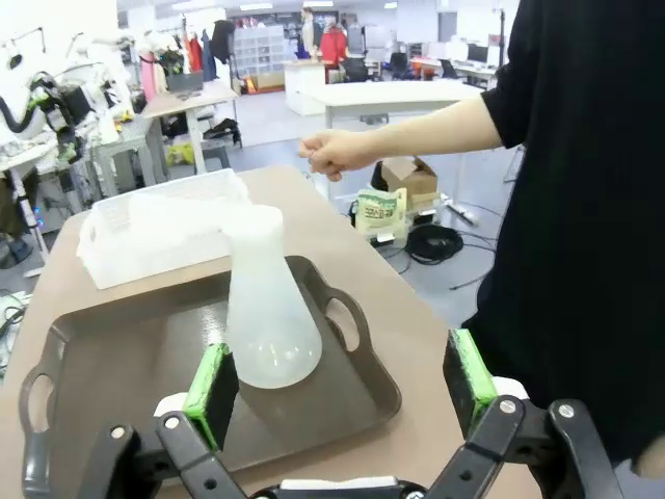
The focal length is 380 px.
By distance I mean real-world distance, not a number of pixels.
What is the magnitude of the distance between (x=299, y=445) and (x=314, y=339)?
10.8 centimetres

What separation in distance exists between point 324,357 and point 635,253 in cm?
31.7

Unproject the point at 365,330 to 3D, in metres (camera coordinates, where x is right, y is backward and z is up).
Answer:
(0.032, -0.384, -0.073)

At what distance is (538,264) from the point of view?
1.098 feet

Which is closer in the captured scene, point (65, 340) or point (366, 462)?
point (366, 462)

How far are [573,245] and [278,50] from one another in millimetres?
6294

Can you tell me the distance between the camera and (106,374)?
1.225ft

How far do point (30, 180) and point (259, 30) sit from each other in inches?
184.10

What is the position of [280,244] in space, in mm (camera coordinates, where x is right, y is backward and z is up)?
(-45, -310, 12)

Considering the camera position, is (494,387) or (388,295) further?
(388,295)

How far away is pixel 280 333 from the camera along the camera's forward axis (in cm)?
33.6

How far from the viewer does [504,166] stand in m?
3.31

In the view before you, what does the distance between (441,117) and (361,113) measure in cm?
137.7

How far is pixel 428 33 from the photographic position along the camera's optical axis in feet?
17.75

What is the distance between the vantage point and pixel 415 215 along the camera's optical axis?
223.2 cm

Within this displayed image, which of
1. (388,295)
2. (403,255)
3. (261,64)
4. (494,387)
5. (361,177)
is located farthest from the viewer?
(261,64)

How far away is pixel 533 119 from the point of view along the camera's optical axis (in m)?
0.32

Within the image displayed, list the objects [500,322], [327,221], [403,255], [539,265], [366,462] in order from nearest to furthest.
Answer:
[366,462] < [539,265] < [500,322] < [327,221] < [403,255]

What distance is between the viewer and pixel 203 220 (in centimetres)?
61.0

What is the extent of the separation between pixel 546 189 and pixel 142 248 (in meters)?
0.52

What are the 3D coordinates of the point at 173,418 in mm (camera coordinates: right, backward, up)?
(-42, -86, -42)

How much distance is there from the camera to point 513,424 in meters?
0.08

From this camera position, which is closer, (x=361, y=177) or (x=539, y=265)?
(x=539, y=265)
